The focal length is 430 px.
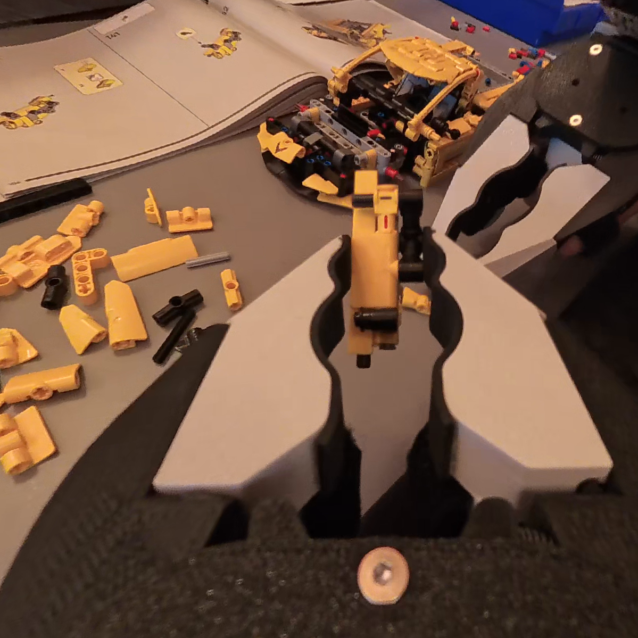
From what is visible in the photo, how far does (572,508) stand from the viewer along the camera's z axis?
58 mm

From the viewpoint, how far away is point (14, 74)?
35.5 centimetres

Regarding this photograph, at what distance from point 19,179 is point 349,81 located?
22.8 cm

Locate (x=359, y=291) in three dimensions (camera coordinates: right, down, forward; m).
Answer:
(0.015, -0.009, 0.136)

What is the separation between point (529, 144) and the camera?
8.17 inches

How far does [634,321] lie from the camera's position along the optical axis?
0.722 feet

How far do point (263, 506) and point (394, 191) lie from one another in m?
0.105

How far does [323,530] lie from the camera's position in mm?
179

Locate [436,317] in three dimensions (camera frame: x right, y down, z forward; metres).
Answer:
(0.032, -0.001, 0.109)

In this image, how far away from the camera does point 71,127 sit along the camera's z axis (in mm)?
320

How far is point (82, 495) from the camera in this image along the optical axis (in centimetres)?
7.1

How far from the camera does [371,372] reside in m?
0.220

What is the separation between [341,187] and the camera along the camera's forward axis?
28.2cm

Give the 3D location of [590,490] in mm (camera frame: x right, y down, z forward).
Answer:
(41, 25, 60)
